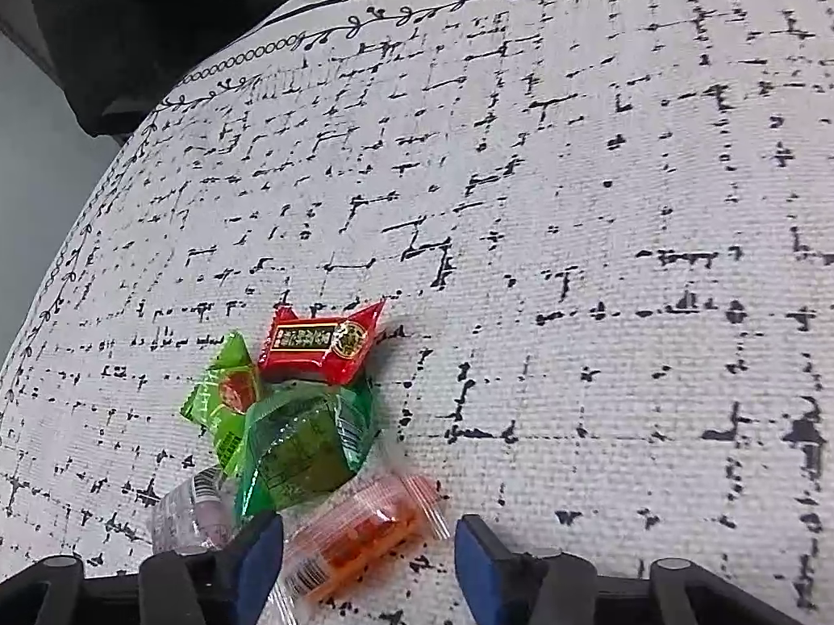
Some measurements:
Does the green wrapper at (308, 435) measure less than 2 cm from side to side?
No.
